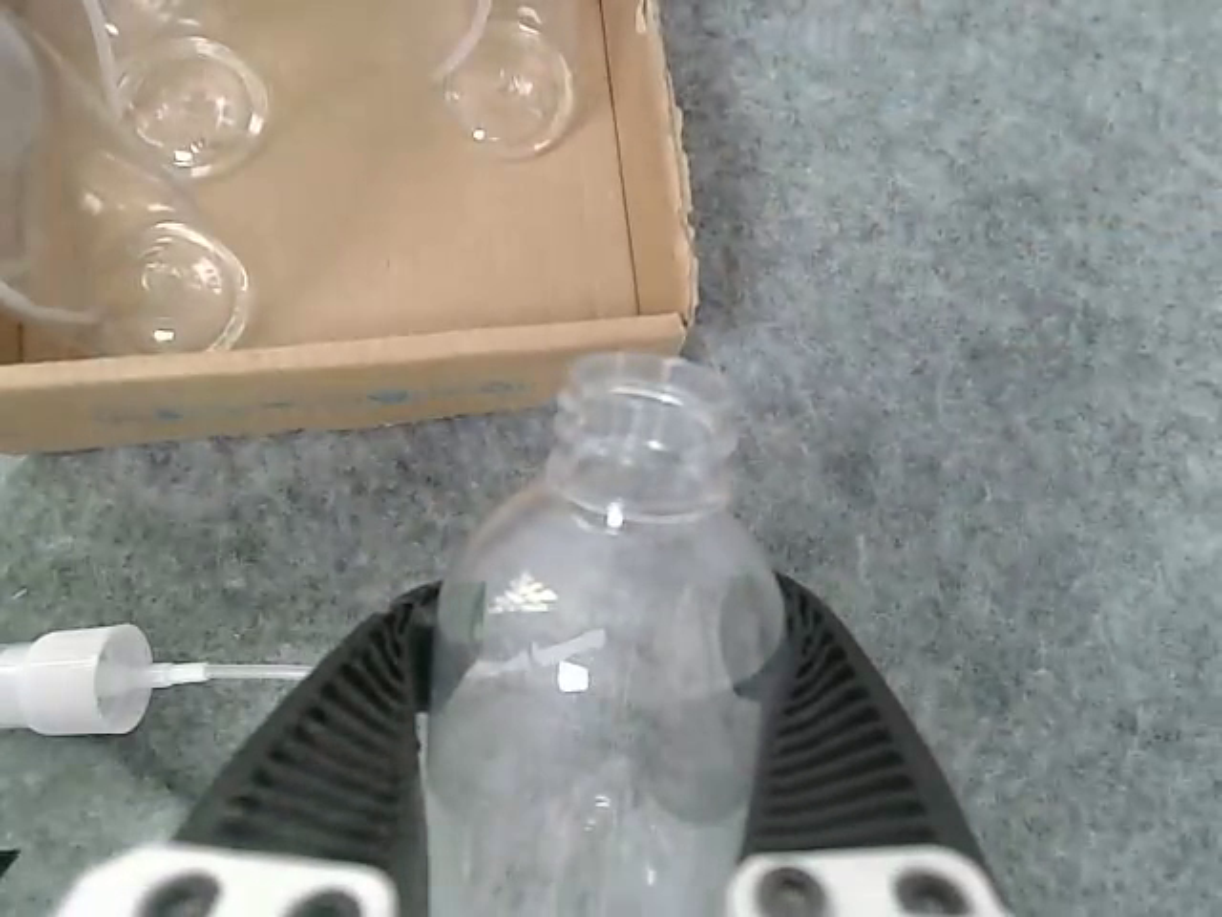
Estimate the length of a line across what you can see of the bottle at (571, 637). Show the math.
True span ≈ 4.5 cm
Edges: (437, 628), (780, 653)
Apparent span = √((780 − 437)² + (653 − 628)²) = 344 px
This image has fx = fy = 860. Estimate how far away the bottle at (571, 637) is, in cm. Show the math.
Depth = focal length × true span / apparent span = 860 × 4.5 / 344 = 11.2 cm
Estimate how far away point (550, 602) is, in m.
0.108
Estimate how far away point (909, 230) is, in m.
0.230
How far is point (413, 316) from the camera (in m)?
0.212
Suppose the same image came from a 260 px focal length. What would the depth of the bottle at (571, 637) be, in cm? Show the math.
Depth = focal length × true span / apparent span = 260 × 4.5 / 344 = 3.4 cm
